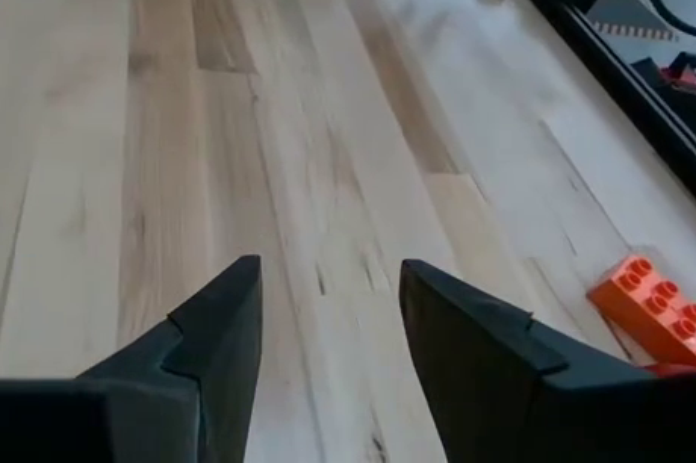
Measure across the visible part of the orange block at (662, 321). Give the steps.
Actual span ≈ 3.7 cm
Edges: (642, 346), (684, 296)
Span in the image = √((684 - 642)² + (346 - 296)²) = 65 px
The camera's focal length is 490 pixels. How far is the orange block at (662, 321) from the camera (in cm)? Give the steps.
Depth = focal length · actual span / span in the image = 490 · 3.7 / 65 = 27.9 cm
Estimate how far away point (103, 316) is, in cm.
20.4
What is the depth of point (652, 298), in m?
0.254
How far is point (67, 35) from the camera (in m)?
0.308
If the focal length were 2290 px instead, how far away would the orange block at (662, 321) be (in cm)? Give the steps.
Depth = focal length · actual span / span in the image = 2290 · 3.7 / 65 = 130.4 cm
